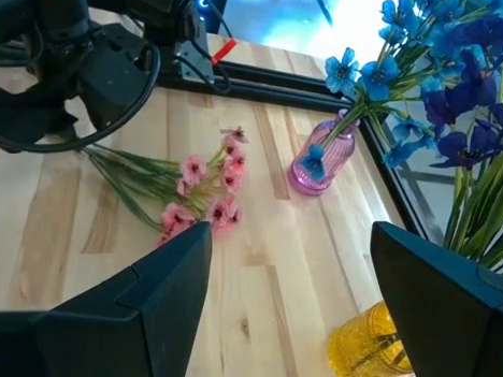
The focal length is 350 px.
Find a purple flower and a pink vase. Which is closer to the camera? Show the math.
Purple flower: pixel (465, 156), depth ≈ 18.5 cm
Pink vase: pixel (339, 150), depth ≈ 45.1 cm
Comparison: 18.5 < 45.1
Closer to the camera: purple flower
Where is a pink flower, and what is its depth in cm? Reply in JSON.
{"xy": [236, 134], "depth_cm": 50.6}
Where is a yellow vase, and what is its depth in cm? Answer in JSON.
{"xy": [368, 354], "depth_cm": 32.4}
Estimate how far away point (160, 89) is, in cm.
53.8
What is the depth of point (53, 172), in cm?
39.2
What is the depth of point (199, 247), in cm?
8.6
